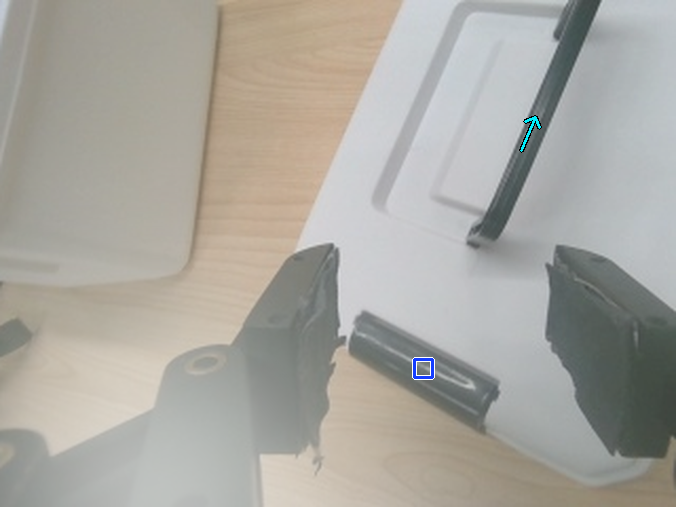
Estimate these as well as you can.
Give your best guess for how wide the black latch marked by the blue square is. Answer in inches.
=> Best guess: 0.8 inches.
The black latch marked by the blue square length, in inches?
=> It's 2.7 inches long.
